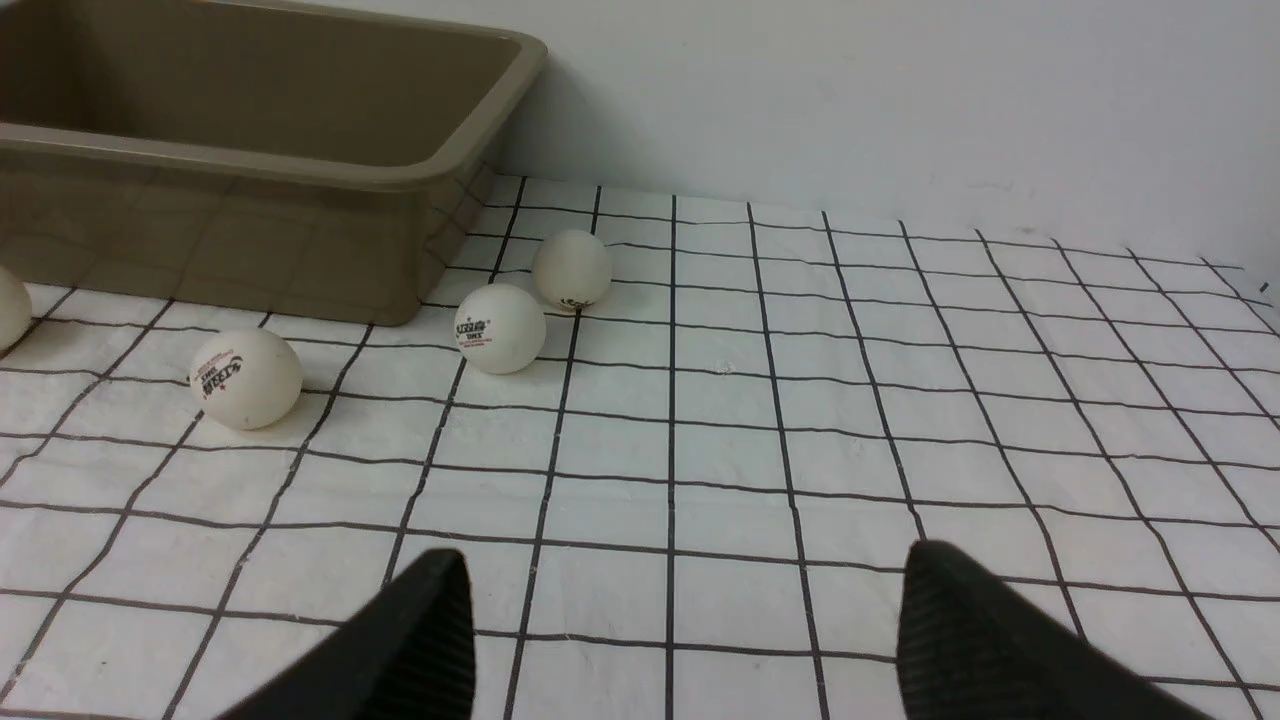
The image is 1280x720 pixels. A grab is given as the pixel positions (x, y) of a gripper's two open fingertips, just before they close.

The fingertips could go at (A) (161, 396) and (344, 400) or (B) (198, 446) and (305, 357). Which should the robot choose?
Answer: A

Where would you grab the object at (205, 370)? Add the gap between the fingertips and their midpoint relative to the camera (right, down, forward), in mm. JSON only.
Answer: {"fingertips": [[179, 378], [334, 422]], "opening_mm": 71, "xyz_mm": [-160, 10, 361]}

